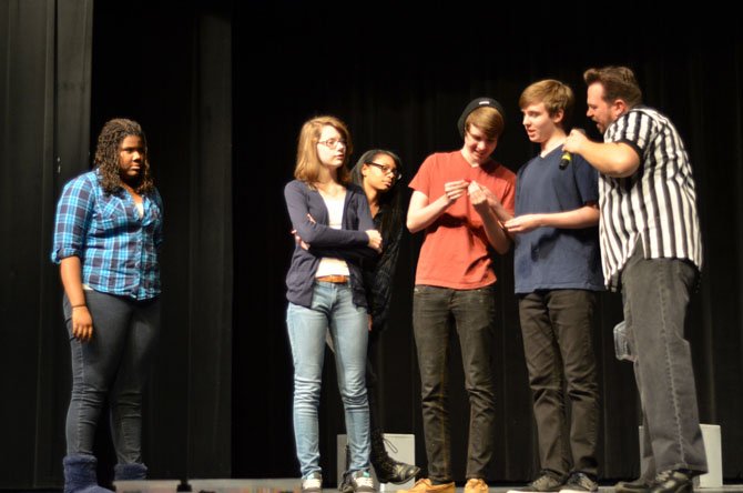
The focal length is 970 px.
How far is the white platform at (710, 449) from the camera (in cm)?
408.2
